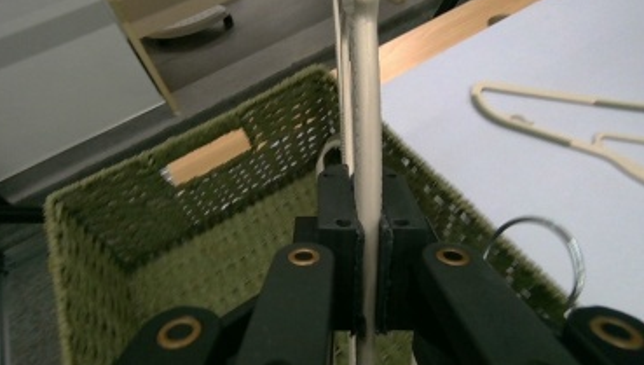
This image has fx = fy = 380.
Euclidean distance the point at <110, 55> to the green wicker basket at <123, 227>: 1.12 metres
front-most of the point at <143, 60>, the green wicker basket at <123, 227>: the green wicker basket at <123, 227>
the point at <231, 6> distance to camera: 1.97 metres
the point at <494, 348> vs the point at <117, 102> nearer: the point at <494, 348>
d(the point at <103, 25>, the point at <143, 60>): 0.17 metres
the point at <494, 348> to the point at <117, 102> straight line: 1.52 metres
the point at <191, 21> compared to the point at <110, 55>, nearer: the point at <110, 55>
